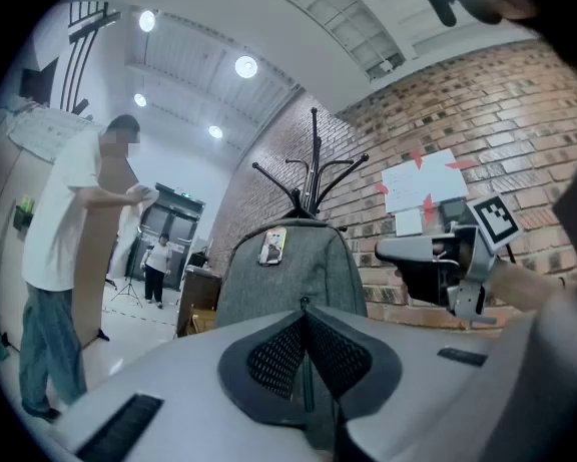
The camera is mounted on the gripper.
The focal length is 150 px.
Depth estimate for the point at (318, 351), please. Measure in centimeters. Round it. 9 cm
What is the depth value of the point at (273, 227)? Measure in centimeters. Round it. 28 cm
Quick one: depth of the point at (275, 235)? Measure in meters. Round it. 0.26 m
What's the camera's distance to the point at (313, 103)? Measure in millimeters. 1591 mm
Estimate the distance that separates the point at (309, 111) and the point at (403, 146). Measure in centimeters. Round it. 154 cm
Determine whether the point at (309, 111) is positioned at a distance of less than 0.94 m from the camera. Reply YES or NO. NO
